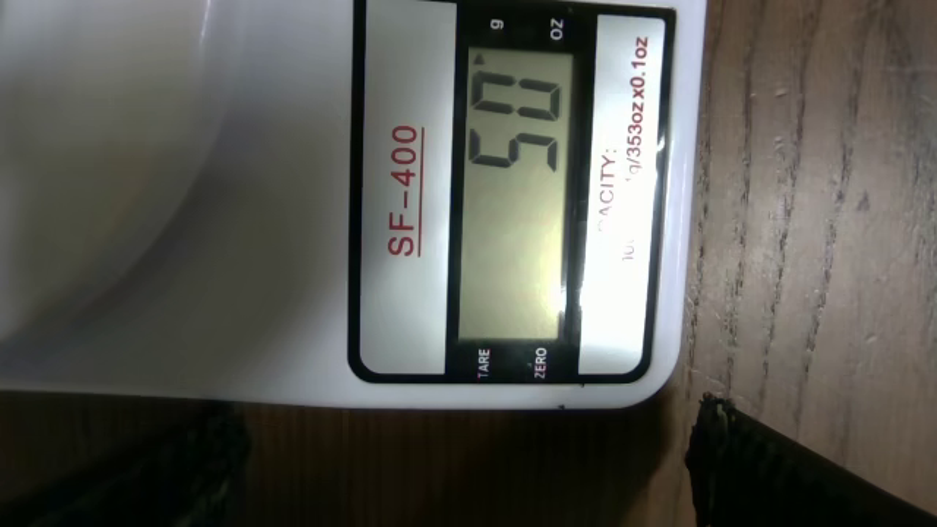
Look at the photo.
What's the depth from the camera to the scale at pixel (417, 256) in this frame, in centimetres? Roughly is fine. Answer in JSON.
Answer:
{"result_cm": 9}
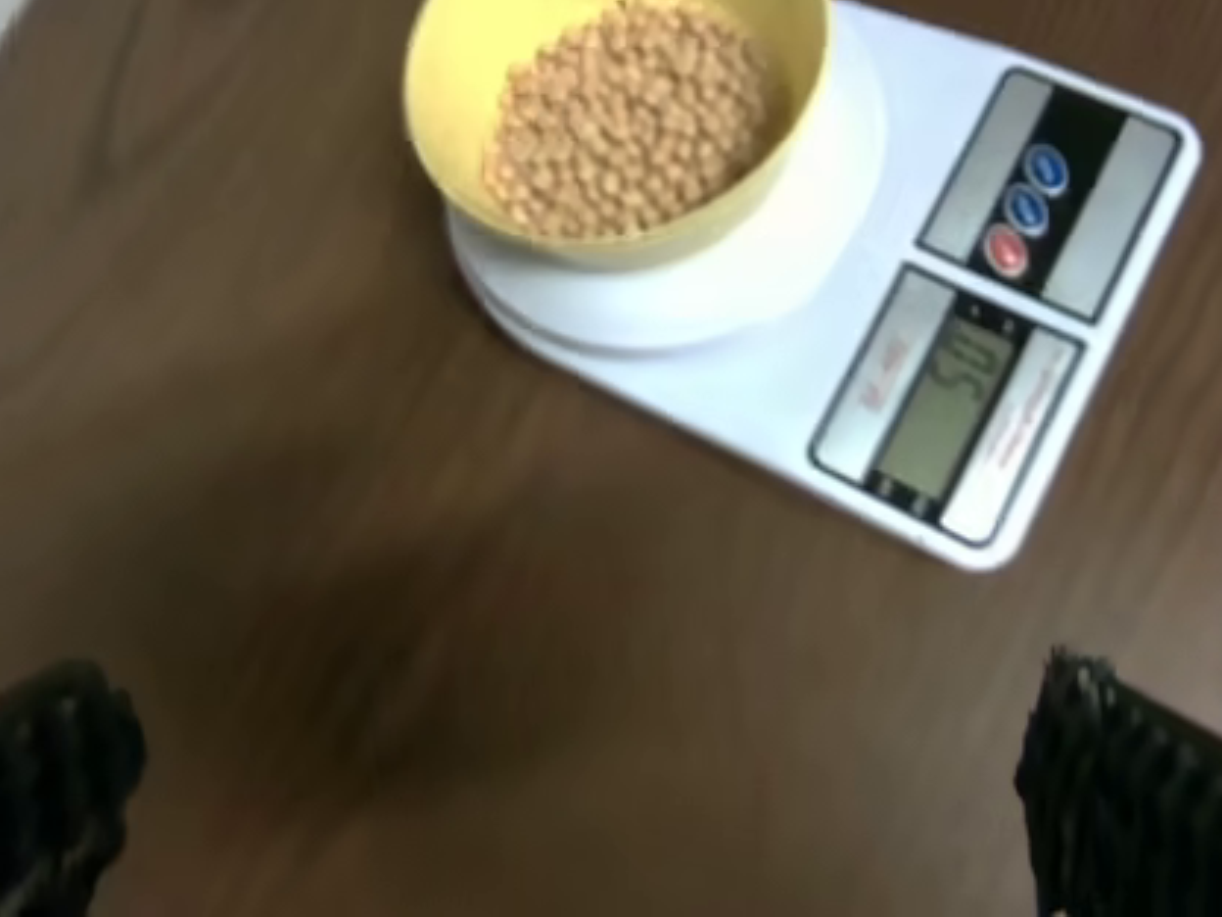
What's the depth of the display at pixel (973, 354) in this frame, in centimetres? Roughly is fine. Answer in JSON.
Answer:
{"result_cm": 28}
